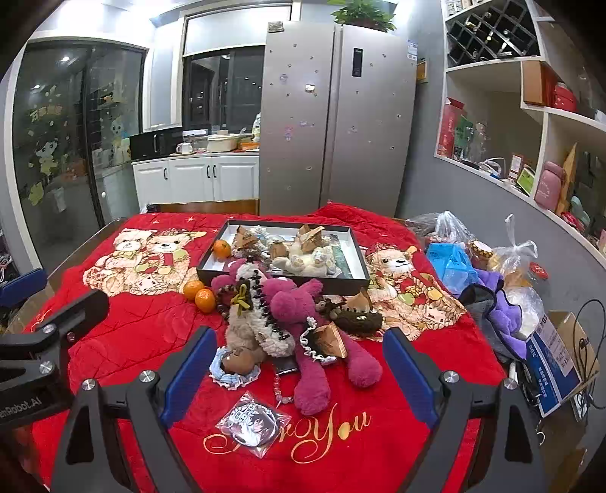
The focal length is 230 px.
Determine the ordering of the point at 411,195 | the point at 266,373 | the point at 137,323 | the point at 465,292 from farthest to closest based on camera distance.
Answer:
the point at 411,195 → the point at 465,292 → the point at 137,323 → the point at 266,373

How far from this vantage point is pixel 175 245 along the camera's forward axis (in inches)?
20.68

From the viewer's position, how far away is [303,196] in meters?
1.433

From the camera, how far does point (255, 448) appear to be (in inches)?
7.53

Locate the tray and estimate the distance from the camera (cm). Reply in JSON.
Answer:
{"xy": [347, 286], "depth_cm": 40.8}

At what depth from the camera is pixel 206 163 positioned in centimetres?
170.1

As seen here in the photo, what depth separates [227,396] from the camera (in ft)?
0.798

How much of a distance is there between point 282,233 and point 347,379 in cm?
39.1

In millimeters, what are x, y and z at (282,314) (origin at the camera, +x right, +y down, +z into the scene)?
(-20, 63, 276)

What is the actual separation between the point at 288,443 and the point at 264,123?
4.640 ft

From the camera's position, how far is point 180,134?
70.44 inches

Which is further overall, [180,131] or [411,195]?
[180,131]

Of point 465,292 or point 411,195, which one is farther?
point 411,195

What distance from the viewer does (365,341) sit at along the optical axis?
13.10 inches

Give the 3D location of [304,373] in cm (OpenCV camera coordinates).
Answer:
(0.7, 13.5, 26.1)

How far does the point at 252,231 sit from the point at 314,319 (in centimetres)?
29.6

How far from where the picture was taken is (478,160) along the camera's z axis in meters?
0.720

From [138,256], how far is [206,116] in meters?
2.116
